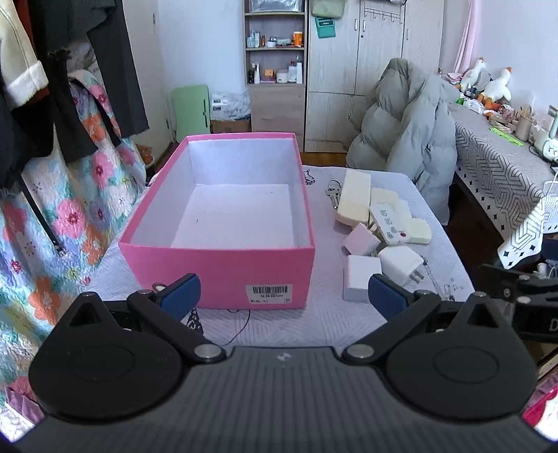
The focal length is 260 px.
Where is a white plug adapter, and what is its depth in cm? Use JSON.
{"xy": [401, 261], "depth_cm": 32.6}
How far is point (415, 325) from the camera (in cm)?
6.7
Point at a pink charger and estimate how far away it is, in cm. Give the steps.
Position in the image: (359, 240)
Endpoints: (350, 232), (371, 253)
Size in the image = √((371 − 350)² + (253 − 232)²) = 30 px
Real size ≈ 4.3 cm
Depth = focal length × real size / size in the image = 260 × 4.3 / 30 = 37.3 cm
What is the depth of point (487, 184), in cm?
67.7
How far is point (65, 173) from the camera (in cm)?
67.5
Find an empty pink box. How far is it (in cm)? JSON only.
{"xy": [223, 268], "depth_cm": 24.9}
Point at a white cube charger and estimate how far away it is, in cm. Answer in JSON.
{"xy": [361, 277], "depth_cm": 31.2}
